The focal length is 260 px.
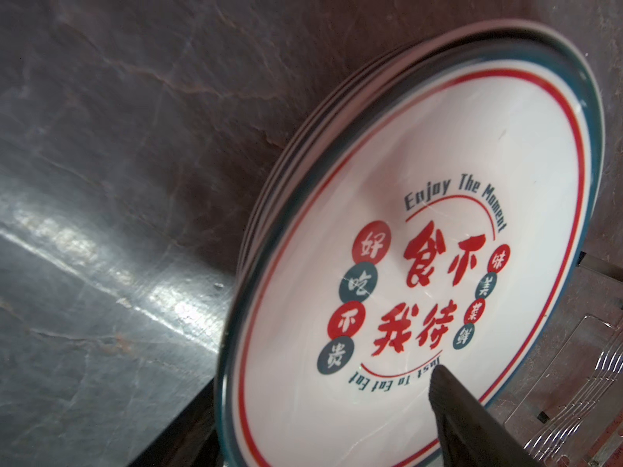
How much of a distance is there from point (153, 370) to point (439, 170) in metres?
0.15

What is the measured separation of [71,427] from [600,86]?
35.6 cm

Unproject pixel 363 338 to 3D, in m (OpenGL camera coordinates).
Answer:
(0.024, -0.044, -0.115)

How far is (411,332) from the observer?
13.6 cm

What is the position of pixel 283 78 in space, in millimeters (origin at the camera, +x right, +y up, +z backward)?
(-10, 54, -98)

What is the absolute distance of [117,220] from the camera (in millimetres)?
98

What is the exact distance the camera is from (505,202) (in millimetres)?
123

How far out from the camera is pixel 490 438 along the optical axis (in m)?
0.06

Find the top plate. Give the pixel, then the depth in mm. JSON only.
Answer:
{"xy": [427, 263], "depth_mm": 124}

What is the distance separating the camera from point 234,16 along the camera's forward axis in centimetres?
8.7

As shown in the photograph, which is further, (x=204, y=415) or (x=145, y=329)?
(x=145, y=329)

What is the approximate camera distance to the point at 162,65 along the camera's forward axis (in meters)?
0.09

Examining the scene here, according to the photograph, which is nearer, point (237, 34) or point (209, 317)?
point (237, 34)

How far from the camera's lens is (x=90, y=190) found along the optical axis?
9.2 centimetres

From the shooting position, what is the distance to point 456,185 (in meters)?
0.11

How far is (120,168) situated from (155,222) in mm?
20

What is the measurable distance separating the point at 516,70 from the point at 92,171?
0.14 m

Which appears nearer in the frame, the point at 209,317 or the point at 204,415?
the point at 204,415
